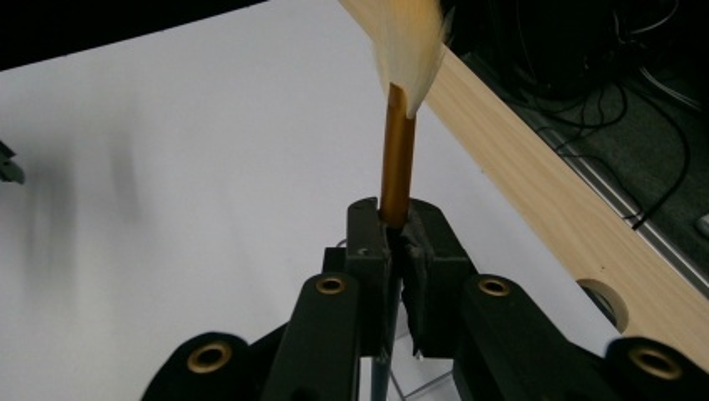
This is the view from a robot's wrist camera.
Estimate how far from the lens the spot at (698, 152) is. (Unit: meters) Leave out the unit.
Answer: 1.139
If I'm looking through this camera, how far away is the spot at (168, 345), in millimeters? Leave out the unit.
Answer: 279
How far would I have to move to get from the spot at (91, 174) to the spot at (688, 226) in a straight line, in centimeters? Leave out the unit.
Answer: 136.7
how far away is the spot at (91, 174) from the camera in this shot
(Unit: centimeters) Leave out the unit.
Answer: 37.7
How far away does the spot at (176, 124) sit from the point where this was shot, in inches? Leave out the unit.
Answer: 16.2
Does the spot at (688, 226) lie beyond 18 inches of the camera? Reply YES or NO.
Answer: YES
